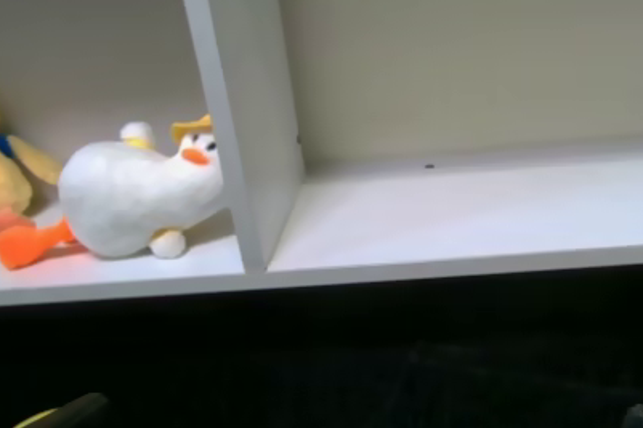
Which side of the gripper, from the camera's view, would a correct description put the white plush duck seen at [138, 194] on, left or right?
Left.

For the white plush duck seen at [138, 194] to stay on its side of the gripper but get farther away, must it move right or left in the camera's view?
Left.

